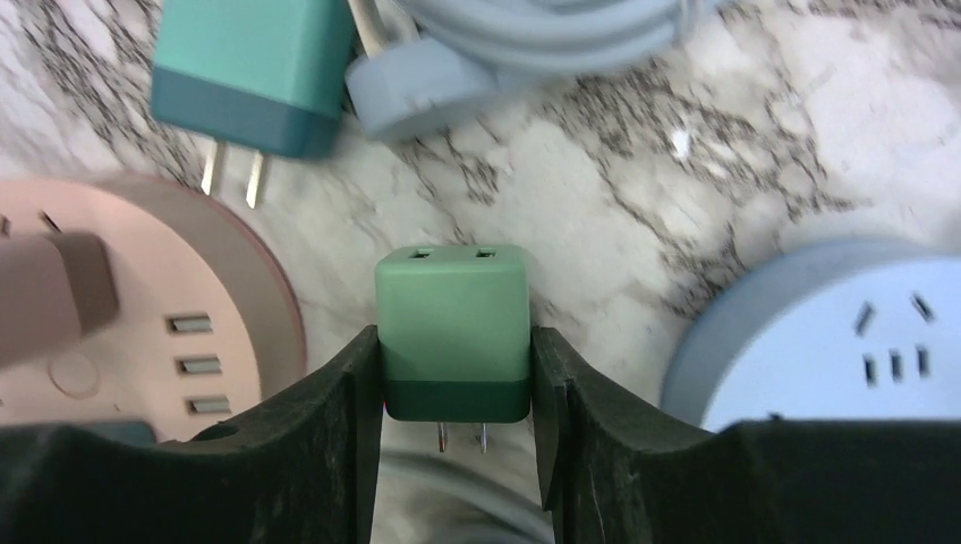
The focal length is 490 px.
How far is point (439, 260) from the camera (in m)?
0.126
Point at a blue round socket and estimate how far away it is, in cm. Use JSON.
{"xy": [840, 329], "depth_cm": 12.2}
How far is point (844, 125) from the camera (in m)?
0.138
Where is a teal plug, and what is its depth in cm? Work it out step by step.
Position in the image: (255, 68)
Opposite edges: (152, 103), (340, 103)
Size in pixels = 340 - 152 = 188 px
Physical size: about 4.5 cm
Depth = focal length * physical size / size in pixels = 490 * 4.5 / 188 = 11.7 cm
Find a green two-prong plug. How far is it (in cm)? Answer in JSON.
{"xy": [453, 322], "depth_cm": 12.4}
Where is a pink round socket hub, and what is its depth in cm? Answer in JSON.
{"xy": [170, 329], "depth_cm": 13.1}
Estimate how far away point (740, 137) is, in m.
0.140
